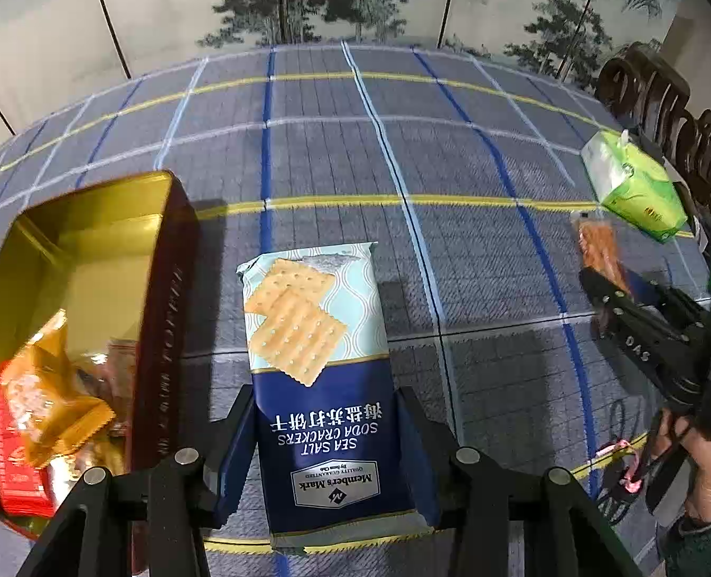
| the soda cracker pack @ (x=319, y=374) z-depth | 107 millimetres |
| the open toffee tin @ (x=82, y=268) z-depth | 190 millimetres |
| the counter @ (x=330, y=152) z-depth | 257 millimetres |
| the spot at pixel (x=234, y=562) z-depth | 117 millimetres |
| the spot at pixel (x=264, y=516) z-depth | 134 millimetres |
